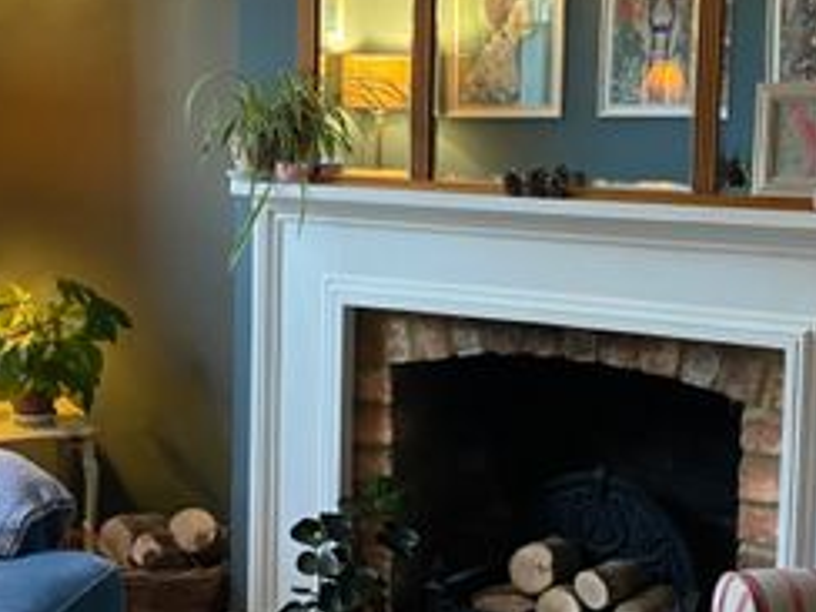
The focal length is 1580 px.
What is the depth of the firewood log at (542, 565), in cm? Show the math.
Edges: (508, 582), (573, 550)
Physical size ~ 16.6 cm
Apparent size = sqrt((573 - 508)**2 + (582 - 550)**2) = 72 px
Depth = focal length * physical size / apparent size = 1580 * 16.6 / 72 = 364.3 cm
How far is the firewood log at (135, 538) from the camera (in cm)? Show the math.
Edges: (95, 541), (166, 541)
Physical size ~ 18.5 cm
Apparent size = 166 - 95 = 71 px
Depth = focal length * physical size / apparent size = 1580 * 18.5 / 71 = 411.7 cm
